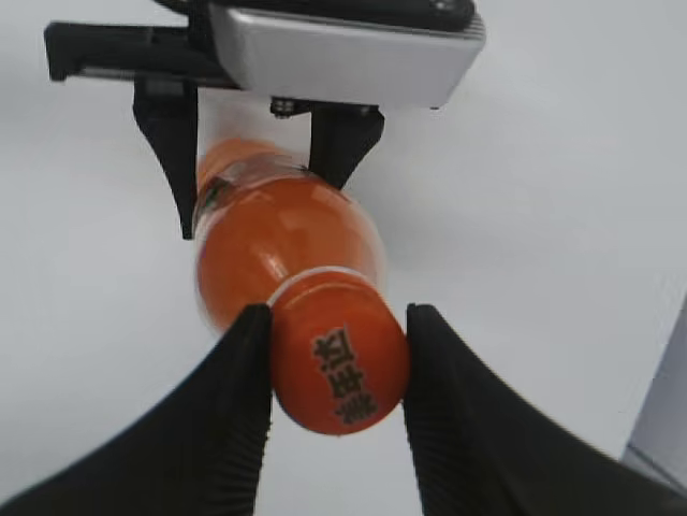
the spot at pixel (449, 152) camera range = 35.4 centimeters.
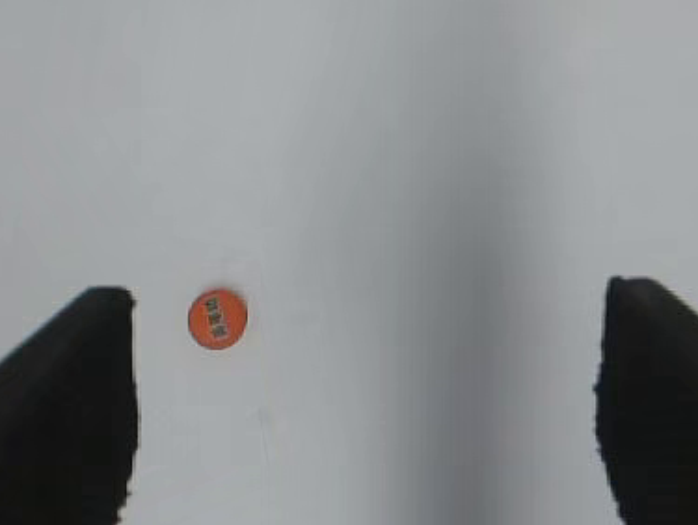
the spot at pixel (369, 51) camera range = 50.6 centimeters.
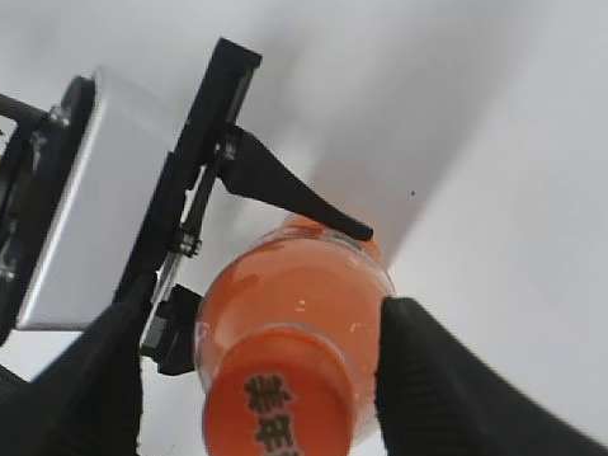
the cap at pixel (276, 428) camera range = 12.1 centimeters.
